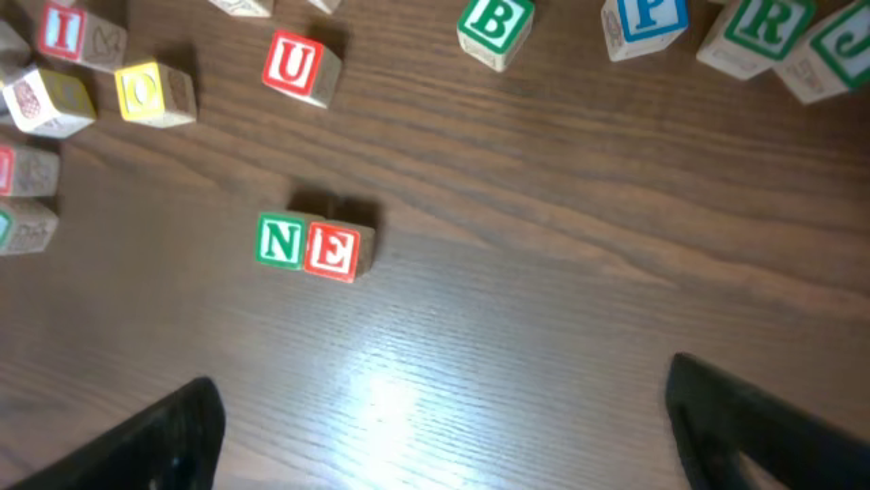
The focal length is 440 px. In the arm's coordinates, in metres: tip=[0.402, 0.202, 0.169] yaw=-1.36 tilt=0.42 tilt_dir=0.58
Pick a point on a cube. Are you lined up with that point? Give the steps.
Cube: at (303, 67)
Going straight down, the gripper lands at: (478, 291)
Offset right in the picture ≈ -0.095 m
Offset up in the picture ≈ 0.126 m
Picture right, in the arm's axes = (cos(yaw), sin(yaw)) = (cos(-1.36), sin(-1.36)) = (0.209, -0.978)
Picture up, in the arm's axes = (-sin(yaw), cos(yaw)) = (0.978, 0.209)
Move = offset right * picture right + offset up * picture up = -0.095 * (0.209, -0.978) + 0.126 * (0.978, 0.209) = (0.103, 0.119) m
Goal = tip + move = (0.402, 0.202) + (0.103, 0.119) = (0.505, 0.321) m
Length of the move = sqrt(0.103^2 + 0.119^2) = 0.157 m
Lined up (within 0.02 m)? 0.157 >= 0.02, so no
